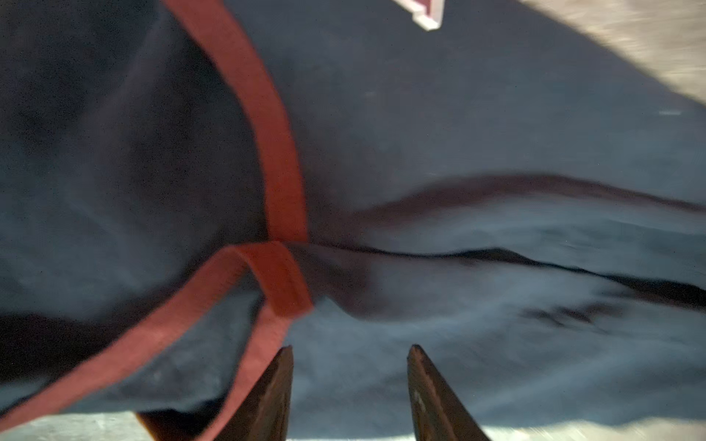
From the camera's viewpoint, the closer of the point at (205, 276) and the point at (464, 211) is the point at (205, 276).
The depth of the point at (428, 175) is 6in.
In camera coordinates, the point at (548, 218) has a depth of 6in.
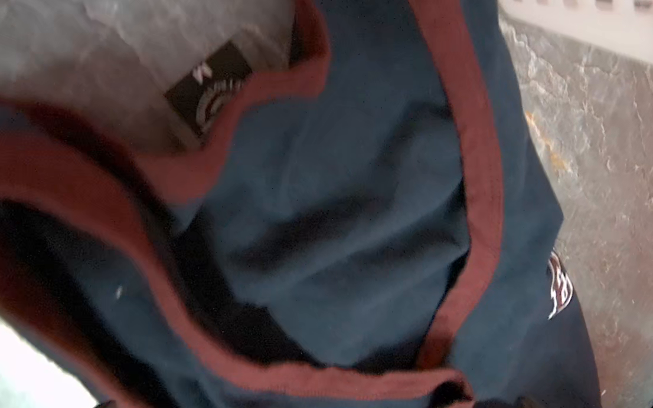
From the camera's viewpoint, the closer of the point at (457, 33) and the point at (637, 13) is the point at (637, 13).
The depth of the point at (552, 137) is 10in.
In camera coordinates, the point at (366, 222) has a depth of 7in.
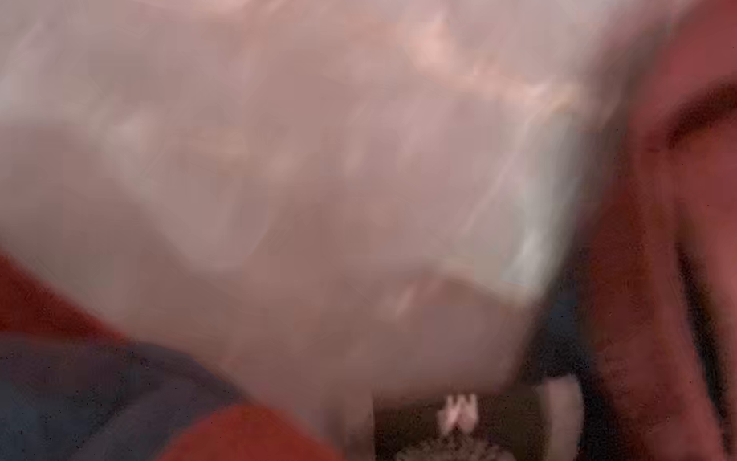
The depth of the point at (584, 53) is 4in.
In camera coordinates, the point at (329, 186) has a depth of 4in.
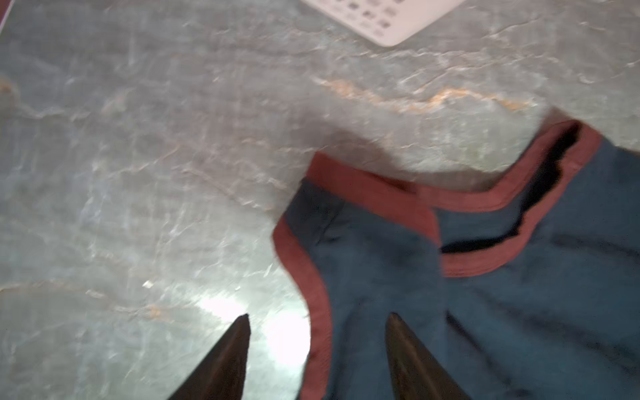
The depth of the point at (118, 101) is 6in.
In camera coordinates, the point at (544, 117) has a depth of 7in.
